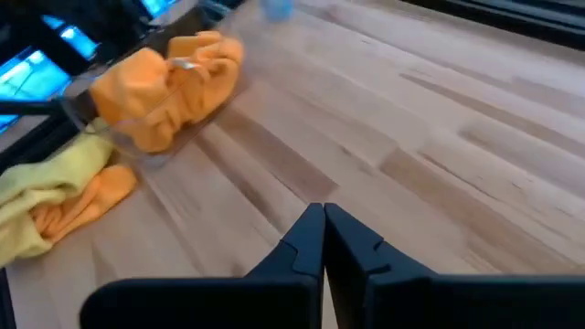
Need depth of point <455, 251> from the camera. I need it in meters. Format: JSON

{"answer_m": 0.285}

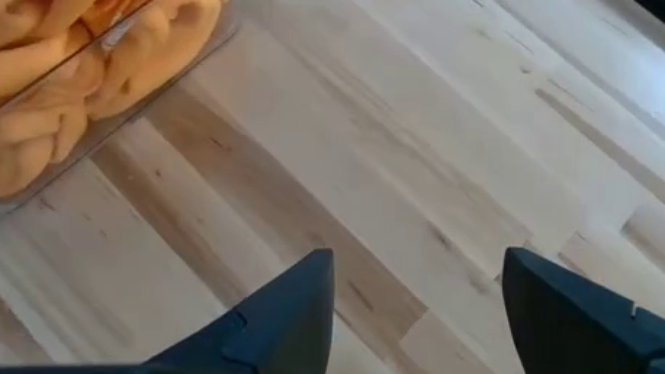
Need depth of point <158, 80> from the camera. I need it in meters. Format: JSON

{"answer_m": 0.324}

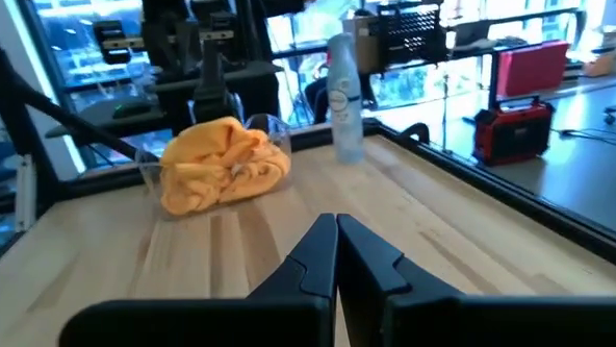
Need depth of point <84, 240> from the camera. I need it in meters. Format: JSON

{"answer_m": 0.532}

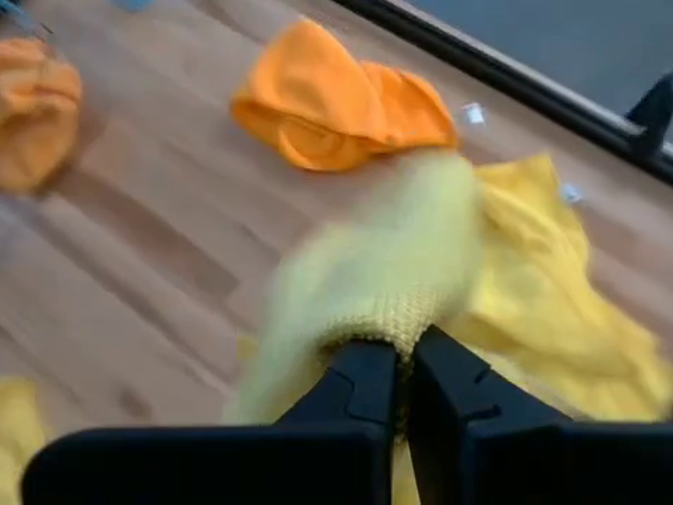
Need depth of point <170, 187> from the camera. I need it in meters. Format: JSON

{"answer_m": 0.490}

